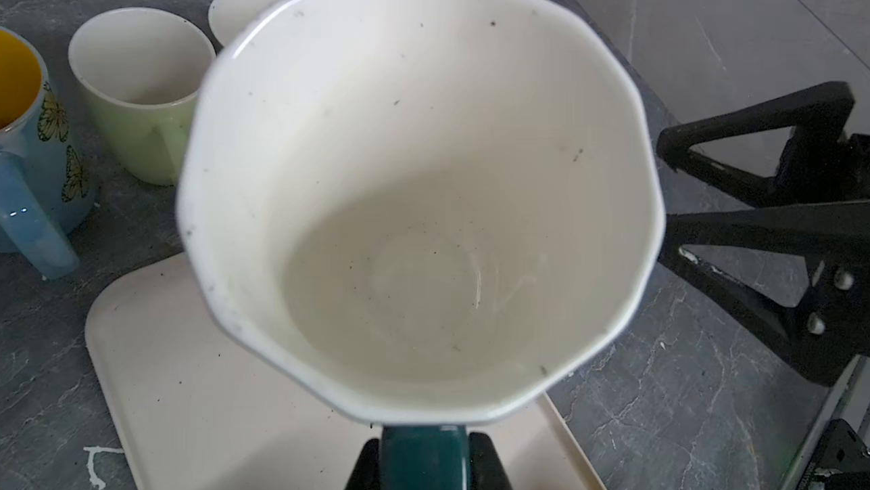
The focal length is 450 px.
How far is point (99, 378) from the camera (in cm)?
27.8
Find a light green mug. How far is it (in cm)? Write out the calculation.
Pixel: (138, 53)
Edges: (111, 150), (154, 9)
Apparent span = √((154 − 111)² + (150 − 9)²) = 147 px
Actual span ≈ 9.5 cm
Depth = focal length × actual span / apparent span = 450 × 9.5 / 147 = 29.1 cm
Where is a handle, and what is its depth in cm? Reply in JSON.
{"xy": [26, 223], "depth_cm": 23.3}
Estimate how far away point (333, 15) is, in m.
0.083
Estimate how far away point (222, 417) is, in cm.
30.0
